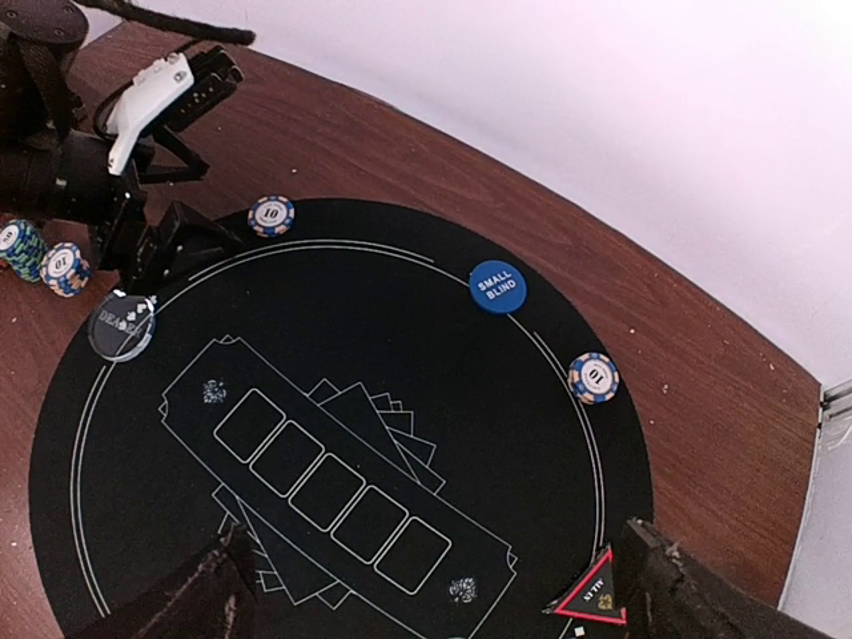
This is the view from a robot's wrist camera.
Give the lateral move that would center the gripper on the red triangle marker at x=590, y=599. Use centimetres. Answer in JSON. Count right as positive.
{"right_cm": 10.8}

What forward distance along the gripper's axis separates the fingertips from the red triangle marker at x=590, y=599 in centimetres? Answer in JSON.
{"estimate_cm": 9.6}

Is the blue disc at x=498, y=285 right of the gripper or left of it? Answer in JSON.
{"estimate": "right"}

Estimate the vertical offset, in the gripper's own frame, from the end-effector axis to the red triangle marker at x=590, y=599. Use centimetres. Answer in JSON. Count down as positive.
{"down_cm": 19.8}

